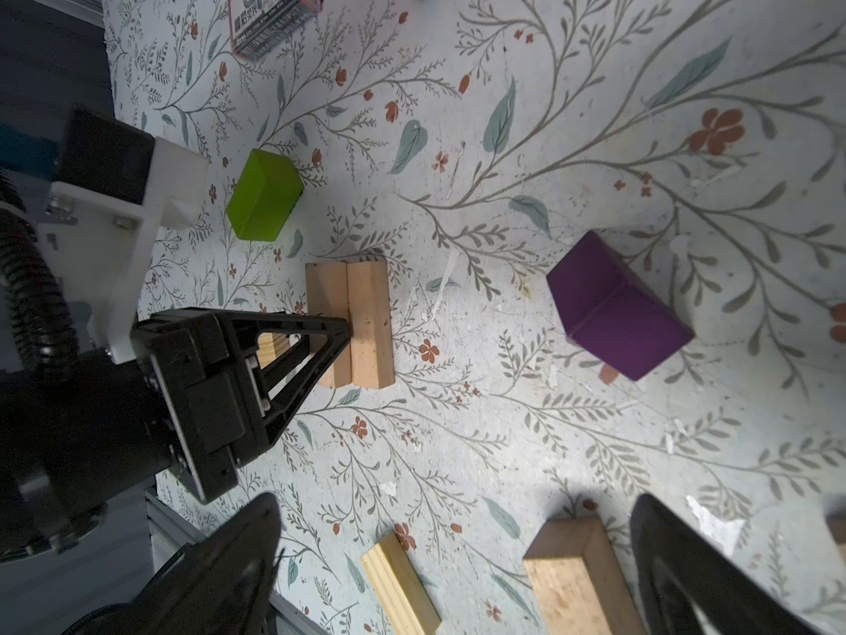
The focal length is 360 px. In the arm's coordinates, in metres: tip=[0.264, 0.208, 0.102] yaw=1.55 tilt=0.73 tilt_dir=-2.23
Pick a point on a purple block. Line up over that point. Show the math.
Purple block: at (615, 308)
Spot straight below the gripper: (566, 412)
Offset right in the picture ≈ 0.026 m
Offset up in the picture ≈ 0.049 m
Picture right, in the arm's axes = (cos(yaw), sin(yaw)) = (cos(1.55), sin(1.55)) = (0.021, 1.000)
Picture up, in the arm's axes = (-sin(yaw), cos(yaw)) = (-1.000, 0.021)
Move = offset right × picture right + offset up × picture up = 0.026 × (0.021, 1.000) + 0.049 × (-1.000, 0.021) = (-0.048, 0.027) m
Target = tip + move = (0.264, 0.208) + (-0.048, 0.027) = (0.216, 0.235) m
Distance to move = √((-0.048)² + 0.027²) = 0.055 m
Lined up before the move (within 0.02 m)? 0.055 ≥ 0.02, so no
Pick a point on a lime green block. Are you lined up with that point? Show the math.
Lime green block: at (262, 196)
Spot straight below the gripper: (566, 412)
Offset right in the picture ≈ -0.212 m
Offset up in the picture ≈ 0.119 m
Picture right, in the arm's axes = (cos(yaw), sin(yaw)) = (cos(1.55), sin(1.55)) = (0.021, 1.000)
Picture up, in the arm's axes = (-sin(yaw), cos(yaw)) = (-1.000, 0.021)
Move = offset right × picture right + offset up × picture up = -0.212 × (0.021, 1.000) + 0.119 × (-1.000, 0.021) = (-0.123, -0.210) m
Target = tip + move = (0.264, 0.208) + (-0.123, -0.210) = (0.141, -0.002) m
Distance to move = √((-0.123)² + (-0.210)²) = 0.243 m
Lined up (within 0.02 m)? 0.243 ≥ 0.02, so no
